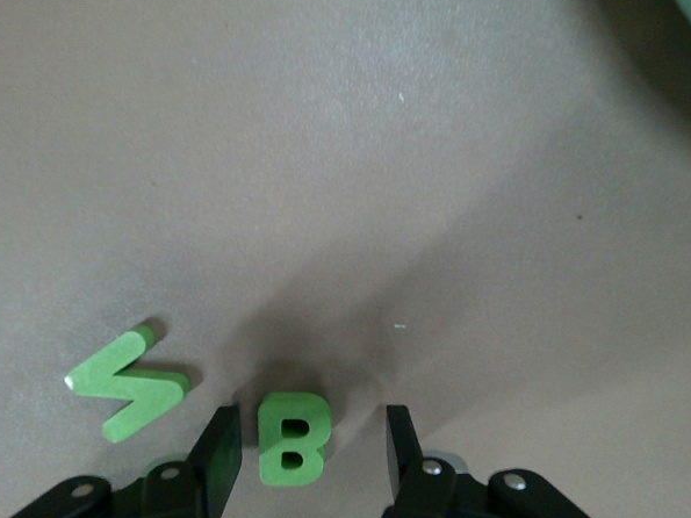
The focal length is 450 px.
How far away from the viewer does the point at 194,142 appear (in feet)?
0.47

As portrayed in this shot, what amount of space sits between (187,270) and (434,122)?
95 millimetres

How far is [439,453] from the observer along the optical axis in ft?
0.53

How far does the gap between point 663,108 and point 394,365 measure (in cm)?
12.2

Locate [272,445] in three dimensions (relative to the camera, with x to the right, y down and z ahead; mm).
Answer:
(-25, 63, 151)

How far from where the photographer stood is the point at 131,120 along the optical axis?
0.468 feet

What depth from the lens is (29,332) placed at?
0.15 metres

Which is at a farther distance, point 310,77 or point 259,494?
point 259,494

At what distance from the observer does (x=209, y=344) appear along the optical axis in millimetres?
154

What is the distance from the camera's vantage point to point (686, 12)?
12.4 cm

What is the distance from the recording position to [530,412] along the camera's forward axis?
0.528ft

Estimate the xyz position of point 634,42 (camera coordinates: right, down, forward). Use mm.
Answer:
(91, -68, 142)

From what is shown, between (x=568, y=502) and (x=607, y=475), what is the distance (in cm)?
8.7

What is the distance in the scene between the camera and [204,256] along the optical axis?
5.89 inches

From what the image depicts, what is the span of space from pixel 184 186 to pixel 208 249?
0.072 ft

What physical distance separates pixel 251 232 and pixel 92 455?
10.0cm

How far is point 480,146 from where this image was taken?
14.7 centimetres

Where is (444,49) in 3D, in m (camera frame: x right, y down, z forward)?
(0.031, -0.066, 0.142)

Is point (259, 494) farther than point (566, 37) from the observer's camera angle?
Yes

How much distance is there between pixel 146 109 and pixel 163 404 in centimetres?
9.7

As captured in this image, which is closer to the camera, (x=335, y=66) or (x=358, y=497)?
(x=335, y=66)
